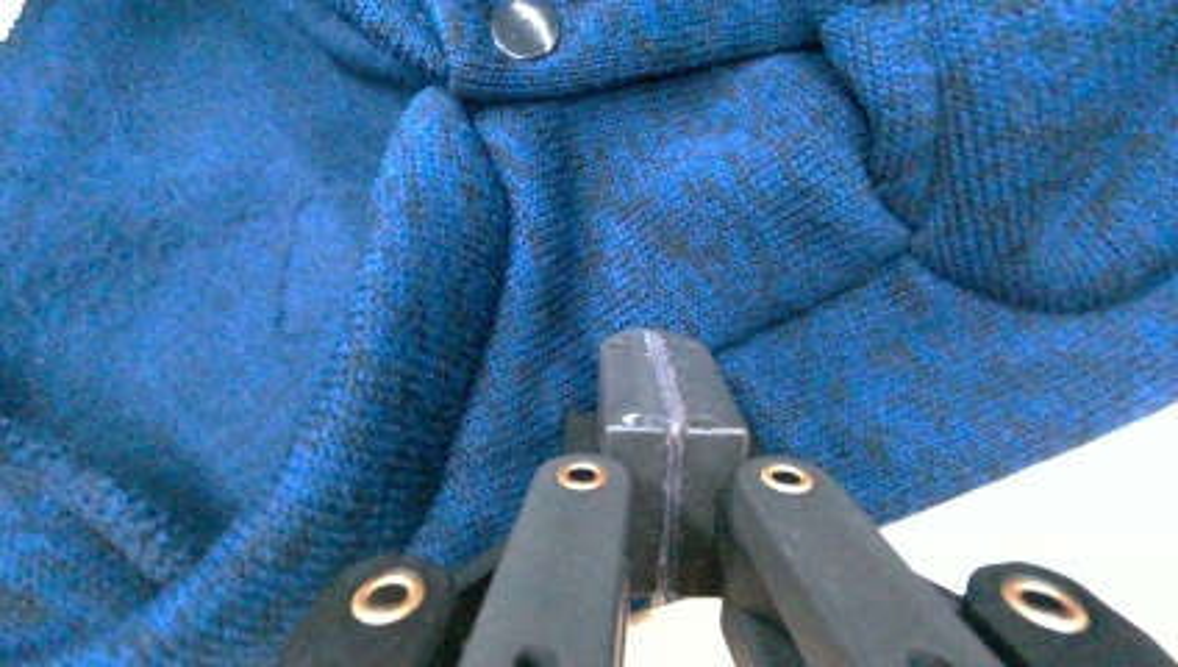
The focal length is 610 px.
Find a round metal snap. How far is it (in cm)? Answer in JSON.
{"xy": [529, 29], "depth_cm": 14.4}
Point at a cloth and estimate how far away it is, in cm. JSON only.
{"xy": [345, 215], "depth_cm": 14.8}
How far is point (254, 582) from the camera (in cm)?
11.2
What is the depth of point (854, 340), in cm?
13.2
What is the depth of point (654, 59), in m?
0.145
